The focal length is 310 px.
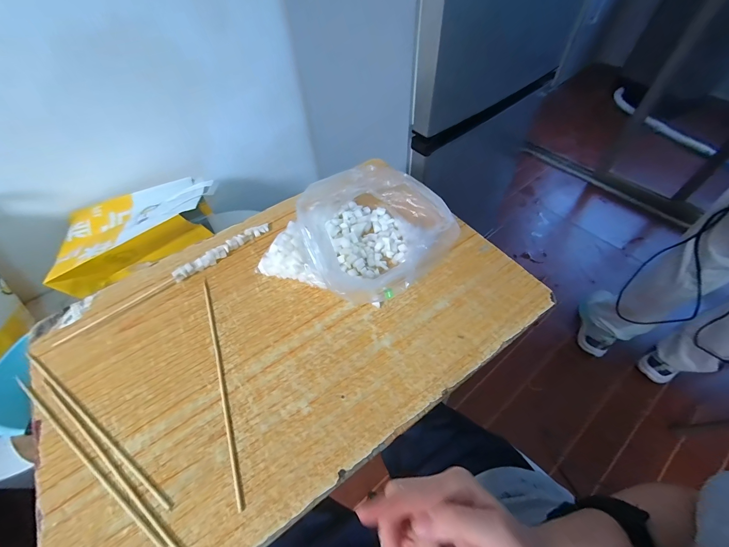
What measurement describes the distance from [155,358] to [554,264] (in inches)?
60.84

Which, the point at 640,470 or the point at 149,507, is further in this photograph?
the point at 640,470

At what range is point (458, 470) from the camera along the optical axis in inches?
9.70

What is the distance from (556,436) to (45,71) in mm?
1934

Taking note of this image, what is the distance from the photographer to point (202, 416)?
34.9 cm

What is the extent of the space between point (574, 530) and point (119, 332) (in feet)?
1.766

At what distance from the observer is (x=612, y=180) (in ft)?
6.319

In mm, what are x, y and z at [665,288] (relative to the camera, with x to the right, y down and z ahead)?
(822, 42, 850)

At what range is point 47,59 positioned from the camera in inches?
29.65

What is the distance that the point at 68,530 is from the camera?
29.7cm

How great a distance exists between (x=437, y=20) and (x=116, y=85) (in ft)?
2.769

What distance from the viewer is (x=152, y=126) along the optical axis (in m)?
0.925

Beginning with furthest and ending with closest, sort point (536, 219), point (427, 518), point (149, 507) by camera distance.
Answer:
point (536, 219) > point (149, 507) > point (427, 518)

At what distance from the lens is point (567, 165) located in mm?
2023

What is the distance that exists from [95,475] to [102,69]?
964 millimetres

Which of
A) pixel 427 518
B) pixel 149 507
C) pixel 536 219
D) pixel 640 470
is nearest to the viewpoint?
pixel 427 518

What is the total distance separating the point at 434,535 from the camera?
20.8 cm

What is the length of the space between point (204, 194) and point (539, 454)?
147.0 cm

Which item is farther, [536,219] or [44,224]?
[536,219]

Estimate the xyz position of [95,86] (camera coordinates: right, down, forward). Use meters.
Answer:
(-0.710, -0.492, 0.819)

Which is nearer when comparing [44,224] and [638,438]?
[44,224]

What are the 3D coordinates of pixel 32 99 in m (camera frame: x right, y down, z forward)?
(-0.833, -0.437, 0.779)

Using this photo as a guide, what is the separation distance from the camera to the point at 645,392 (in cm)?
111.2
